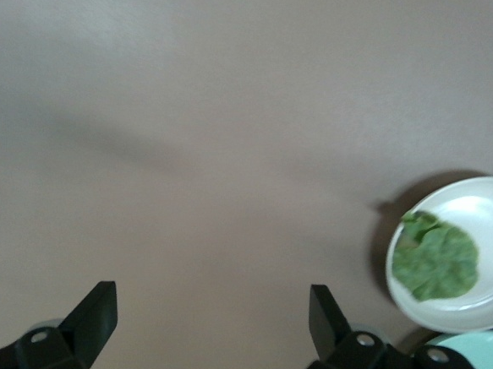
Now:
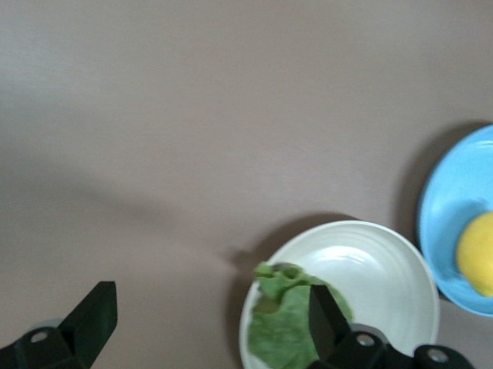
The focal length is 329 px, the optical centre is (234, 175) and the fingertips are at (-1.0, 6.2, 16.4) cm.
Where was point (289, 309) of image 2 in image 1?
[427, 246]
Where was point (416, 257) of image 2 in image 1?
out of view
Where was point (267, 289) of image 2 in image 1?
[410, 231]
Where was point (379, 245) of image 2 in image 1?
out of view
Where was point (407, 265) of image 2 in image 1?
out of view
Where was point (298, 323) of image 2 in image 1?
[433, 257]
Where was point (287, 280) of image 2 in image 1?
[427, 225]
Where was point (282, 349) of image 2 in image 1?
[417, 275]
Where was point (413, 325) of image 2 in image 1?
out of view
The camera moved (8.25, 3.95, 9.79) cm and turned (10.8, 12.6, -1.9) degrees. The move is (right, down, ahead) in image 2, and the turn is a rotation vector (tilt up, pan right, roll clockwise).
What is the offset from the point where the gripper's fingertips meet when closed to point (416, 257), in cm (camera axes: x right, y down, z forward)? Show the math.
Same point in image 1: out of view, so can't triangulate
Depth ≈ 30.8 cm
Right of the camera ≈ 17.2 cm
Down from the camera ≈ 7.7 cm
Offset = (right, down, depth) − fingertips = (17.2, 7.7, 30.8) − (-1.0, 6.2, 16.4) = (18.2, 1.5, 14.4) cm
Between the fingers? no
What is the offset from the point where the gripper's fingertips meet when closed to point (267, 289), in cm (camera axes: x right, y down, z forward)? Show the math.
Same point in image 1: (410, 231)
Lens distortion: small
Without the rotation = (410, 231) rotated by (-10.8, -12.6, 1.9) degrees = (329, 294)
Disparity in x = 329 − 267 = 62 px
Pixels from centre = 329 − 234 = 95 px
Depth = (focal length × move right − pixels from centre × move ahead) ÷ disparity = (329 × 8.25 − 95 × 9.79) ÷ 62 = (2714.25 − 930.05) ÷ 62 = 1784.2 ÷ 62 = 28.8 cm
Right of the camera = (x − centre x) × depth ÷ focal length = (267 − 234) × 28.8 ÷ 329 = 2.9 cm
Down from the camera = (y − centre y) × depth ÷ focal length = (289 − 175) × 28.8 ÷ 329 = 10.0 cm
Offset = (right, down, depth) − fingertips = (2.9, 10.0, 28.8) − (-1.0, 6.2, 16.4) = (3.9, 3.8, 12.4) cm
Between the fingers? no
